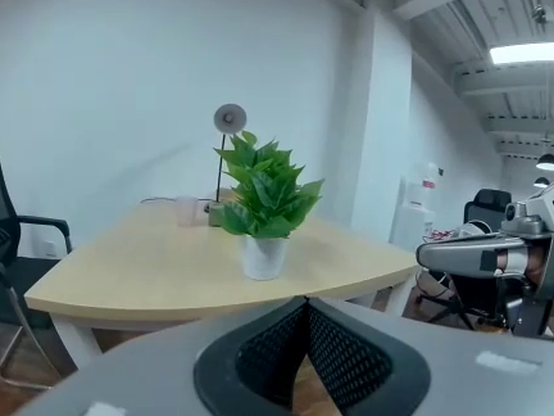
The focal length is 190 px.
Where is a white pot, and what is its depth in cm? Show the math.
Location: (264, 256)
Endpoints: (243, 257), (284, 260)
Apparent size = √((284 − 243)² + (260 − 257)²) = 41 px
Physical size ≈ 7.9 cm
Distance = focal length × physical size ÷ apparent size = 190 × 7.9 ÷ 41 = 36.6 cm
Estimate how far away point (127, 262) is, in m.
0.306
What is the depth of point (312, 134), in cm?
131.1
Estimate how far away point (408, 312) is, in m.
1.378
